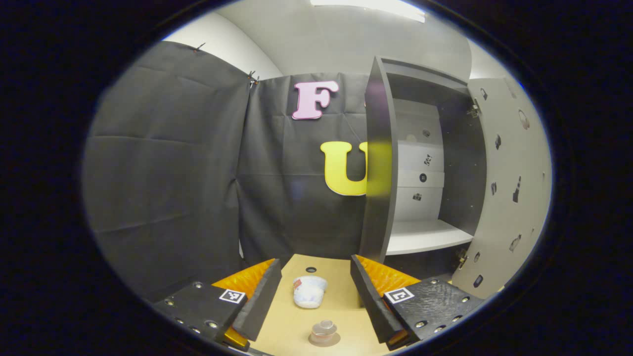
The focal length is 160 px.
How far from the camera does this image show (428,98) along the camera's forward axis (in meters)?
0.46

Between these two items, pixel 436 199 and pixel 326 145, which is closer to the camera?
pixel 436 199

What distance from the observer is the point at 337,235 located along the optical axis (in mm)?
799

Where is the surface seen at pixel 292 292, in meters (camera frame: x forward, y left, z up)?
(0.496, 0.099, -0.537)

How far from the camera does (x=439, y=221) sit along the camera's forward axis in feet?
1.69

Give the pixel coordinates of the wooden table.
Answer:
(301, 321)

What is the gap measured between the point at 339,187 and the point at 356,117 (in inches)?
17.63

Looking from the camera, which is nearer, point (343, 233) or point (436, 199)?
point (436, 199)

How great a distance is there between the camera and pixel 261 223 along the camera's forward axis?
0.85m

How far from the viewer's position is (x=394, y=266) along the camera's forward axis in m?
0.50

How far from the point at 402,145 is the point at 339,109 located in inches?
17.33

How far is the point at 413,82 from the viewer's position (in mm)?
354

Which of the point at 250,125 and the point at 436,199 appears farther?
the point at 250,125

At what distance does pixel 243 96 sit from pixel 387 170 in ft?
3.42

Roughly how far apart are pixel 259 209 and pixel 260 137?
476mm

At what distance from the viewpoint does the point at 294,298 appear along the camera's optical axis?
40.3cm

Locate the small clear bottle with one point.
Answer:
(324,332)

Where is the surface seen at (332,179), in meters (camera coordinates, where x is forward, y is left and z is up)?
(0.780, -0.084, 0.002)

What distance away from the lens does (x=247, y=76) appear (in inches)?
34.05
